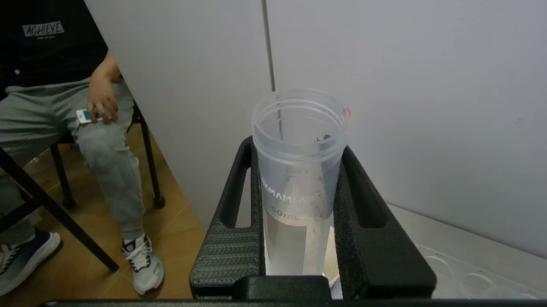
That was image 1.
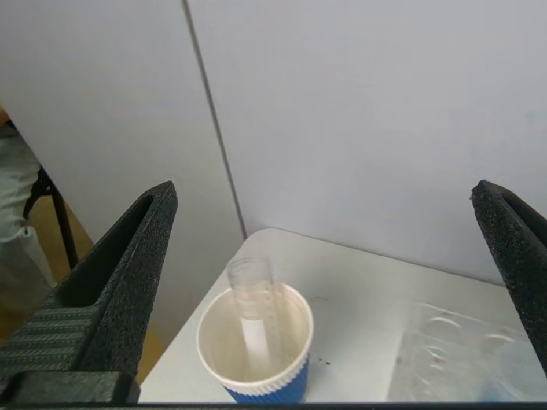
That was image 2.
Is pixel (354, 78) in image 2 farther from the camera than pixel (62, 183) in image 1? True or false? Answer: false
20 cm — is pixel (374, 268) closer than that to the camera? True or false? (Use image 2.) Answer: false
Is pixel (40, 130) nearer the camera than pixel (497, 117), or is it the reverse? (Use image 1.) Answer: pixel (497, 117)
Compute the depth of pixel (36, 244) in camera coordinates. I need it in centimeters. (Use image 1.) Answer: 128.3 cm
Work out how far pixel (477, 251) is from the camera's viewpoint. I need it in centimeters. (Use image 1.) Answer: 34.8 cm
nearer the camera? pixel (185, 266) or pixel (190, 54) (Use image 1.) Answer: pixel (190, 54)
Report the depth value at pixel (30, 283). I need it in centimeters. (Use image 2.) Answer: 102.3 cm
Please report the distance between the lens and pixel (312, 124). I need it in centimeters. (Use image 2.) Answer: 34.4 cm
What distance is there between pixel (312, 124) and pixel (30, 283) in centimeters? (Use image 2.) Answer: 100.0 cm
